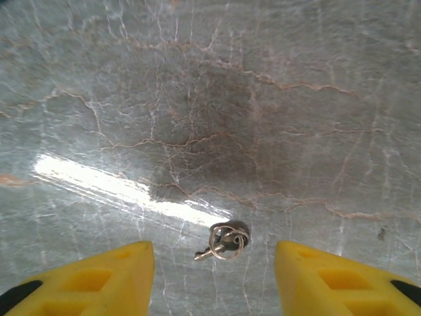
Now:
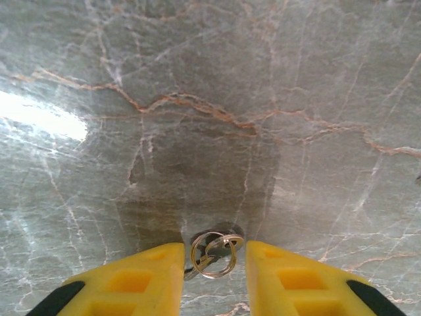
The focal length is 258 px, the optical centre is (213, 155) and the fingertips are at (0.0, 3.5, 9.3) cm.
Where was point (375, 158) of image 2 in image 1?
[339, 221]
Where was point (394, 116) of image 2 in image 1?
[342, 193]
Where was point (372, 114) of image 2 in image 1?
[326, 192]
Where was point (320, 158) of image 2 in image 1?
[299, 221]
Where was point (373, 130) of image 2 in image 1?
[330, 202]
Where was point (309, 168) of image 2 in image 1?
[292, 227]
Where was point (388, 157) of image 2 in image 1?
[348, 219]
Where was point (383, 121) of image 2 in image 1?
[336, 196]
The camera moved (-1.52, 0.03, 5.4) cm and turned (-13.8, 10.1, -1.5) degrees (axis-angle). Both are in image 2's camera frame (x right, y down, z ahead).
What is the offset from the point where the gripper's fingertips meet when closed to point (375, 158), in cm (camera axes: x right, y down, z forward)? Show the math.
Same point in image 1: (339, 221)
Lens distortion: small
Corrected for the turn = (339, 221) rotated by (13.8, -10.1, 1.5) degrees = (283, 158)
Parallax in x = 283 - 375 = -92 px
Pixels from centre = 283 - 213 = 70 px
Depth = (focal length * move right - pixels from centre * move ahead) / parallax = (258 * (-1.52) - 70 * 5.4) / (-92) = (-392.16 - 378) / (-92) = -770.16 / (-92) = 8.4 cm
Right of the camera = (x - centre x) * depth / focal length = (375 - 213) * 8.4 / 258 = 5.3 cm
Down from the camera = (y - centre y) * depth / focal length = (158 - 155) * 8.4 / 258 = 0.1 cm
From the fingertips = (right, down, depth) - fingertips = (5.3, 0.1, 8.4) - (0.0, 3.5, 9.3) = (5.3, -3.4, -0.9) cm
Between the fingers? no
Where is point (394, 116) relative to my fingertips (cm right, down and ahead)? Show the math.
Same point in image 1: (342, 193)
Lens distortion: small
Corrected for the turn = (342, 193) rotated by (13.8, -10.1, 1.5) degrees = (288, 132)
Parallax in x = 288 - 394 = -106 px
Pixels from centre = 288 - 213 = 75 px
Depth = (focal length * move right - pixels from centre * move ahead) / parallax = (258 * (-1.52) - 75 * 5.4) / (-106) = (-392.16 - 405) / (-106) = -797.16 / (-106) = 7.5 cm
Right of the camera = (x - centre x) * depth / focal length = (394 - 213) * 7.5 / 258 = 5.3 cm
Down from the camera = (y - centre y) * depth / focal length = (116 - 155) * 7.5 / 258 = -1.1 cm
From the fingertips = (right, down, depth) - fingertips = (5.3, -1.1, 7.5) - (0.0, 3.5, 9.3) = (5.3, -4.6, -1.8) cm
Between the fingers? no
